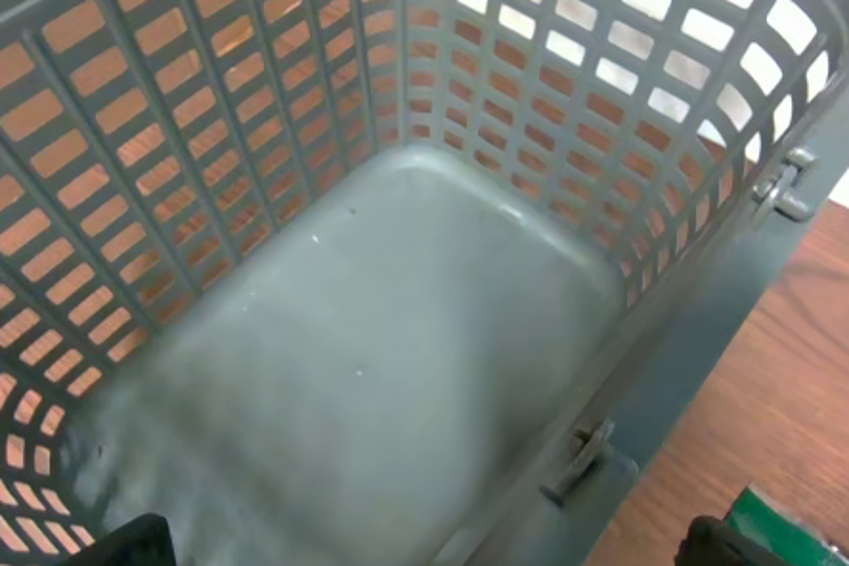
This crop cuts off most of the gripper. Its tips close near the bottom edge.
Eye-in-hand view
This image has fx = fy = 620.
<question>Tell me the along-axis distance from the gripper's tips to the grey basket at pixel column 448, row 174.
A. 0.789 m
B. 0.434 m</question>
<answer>B.</answer>
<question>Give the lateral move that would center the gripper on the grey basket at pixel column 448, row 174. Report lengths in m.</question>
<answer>right by 0.020 m</answer>
